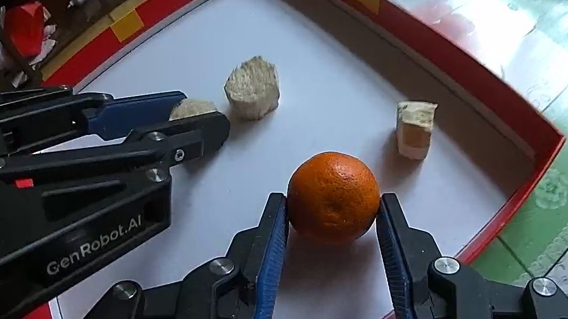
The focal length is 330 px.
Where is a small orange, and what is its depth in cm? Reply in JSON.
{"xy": [334, 193], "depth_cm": 10.7}
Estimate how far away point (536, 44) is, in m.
0.185
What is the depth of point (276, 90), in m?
0.160
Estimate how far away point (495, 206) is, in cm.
12.9
